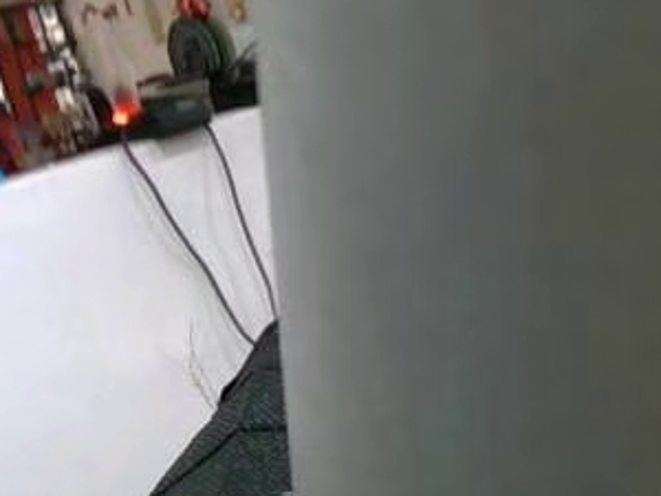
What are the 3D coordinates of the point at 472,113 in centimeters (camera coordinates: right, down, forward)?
(0.8, -0.7, 4.8)

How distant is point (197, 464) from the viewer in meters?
0.08

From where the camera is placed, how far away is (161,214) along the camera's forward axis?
1.14 meters

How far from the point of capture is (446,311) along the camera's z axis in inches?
2.05

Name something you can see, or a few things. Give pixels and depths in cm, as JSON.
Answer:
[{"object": "leg", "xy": [622, 232], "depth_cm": 4.8}]

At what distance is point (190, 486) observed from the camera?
75mm

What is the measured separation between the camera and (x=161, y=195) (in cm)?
114.3

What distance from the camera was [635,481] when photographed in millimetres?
53

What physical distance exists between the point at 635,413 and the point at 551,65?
0.070 feet

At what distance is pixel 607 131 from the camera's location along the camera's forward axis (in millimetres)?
47

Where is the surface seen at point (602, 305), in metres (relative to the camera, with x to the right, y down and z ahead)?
(0.016, 0.003, 0.050)

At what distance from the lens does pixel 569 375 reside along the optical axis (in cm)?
5.1

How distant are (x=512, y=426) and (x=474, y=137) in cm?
1.8
